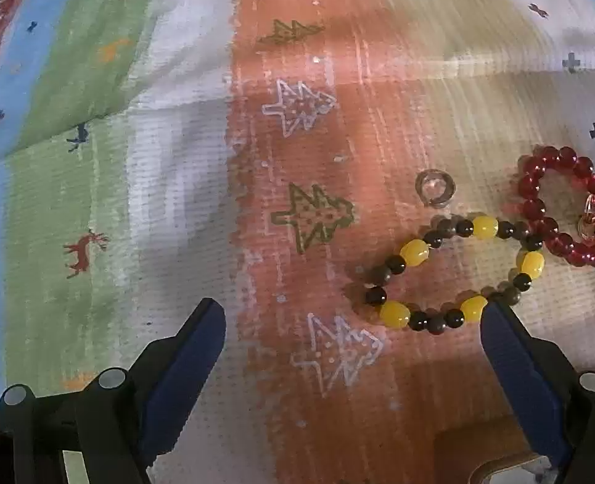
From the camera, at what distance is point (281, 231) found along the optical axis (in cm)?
19.0

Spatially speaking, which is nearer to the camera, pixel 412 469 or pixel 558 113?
pixel 412 469

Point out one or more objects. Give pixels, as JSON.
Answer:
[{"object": "clear ring", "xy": [435, 189]}, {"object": "red bead bracelet", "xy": [571, 209]}, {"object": "yellow-and-dark bead bracelet", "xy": [454, 277]}]

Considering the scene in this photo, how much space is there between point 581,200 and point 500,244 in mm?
64

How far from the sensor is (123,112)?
21.8 centimetres

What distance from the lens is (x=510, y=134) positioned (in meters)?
0.191

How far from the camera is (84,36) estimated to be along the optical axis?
0.255 meters

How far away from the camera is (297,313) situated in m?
0.177

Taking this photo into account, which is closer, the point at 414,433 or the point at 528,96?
the point at 414,433

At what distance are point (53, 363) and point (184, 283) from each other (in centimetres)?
10.4

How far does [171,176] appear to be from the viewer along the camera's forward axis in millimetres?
204

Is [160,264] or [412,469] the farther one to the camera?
[160,264]

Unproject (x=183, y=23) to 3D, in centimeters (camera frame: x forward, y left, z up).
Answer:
(24.1, 9.1, 15.9)

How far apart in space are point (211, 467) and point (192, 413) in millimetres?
29

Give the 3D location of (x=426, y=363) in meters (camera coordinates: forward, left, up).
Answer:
(0.168, -0.060, -0.059)

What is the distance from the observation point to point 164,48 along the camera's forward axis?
9.24 inches

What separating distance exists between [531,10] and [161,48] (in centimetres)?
28.0

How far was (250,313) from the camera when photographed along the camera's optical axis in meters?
0.179
